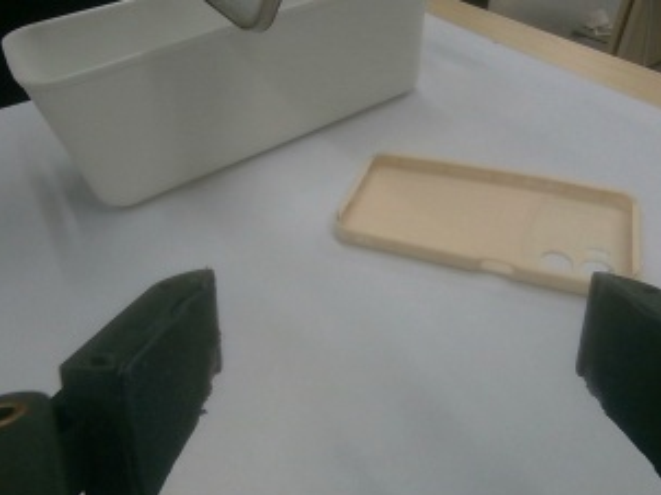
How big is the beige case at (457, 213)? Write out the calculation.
Actual span ≈ 17.0 cm
Opposite edges: (351, 192), (638, 250)
Span in pixels = √((638 - 351)² + (250 - 192)²) = 293 px
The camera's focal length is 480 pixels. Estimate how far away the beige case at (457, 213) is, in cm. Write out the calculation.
Distance = focal length × actual span / span in pixels = 480 × 17.0 / 293 = 27.8 cm
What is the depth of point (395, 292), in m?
0.26
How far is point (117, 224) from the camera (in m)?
0.31
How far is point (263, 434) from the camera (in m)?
0.21
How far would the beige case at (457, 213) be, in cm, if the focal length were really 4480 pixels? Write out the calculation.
Distance = focal length × actual span / span in pixels = 4480 × 17.0 / 293 = 259.9 cm
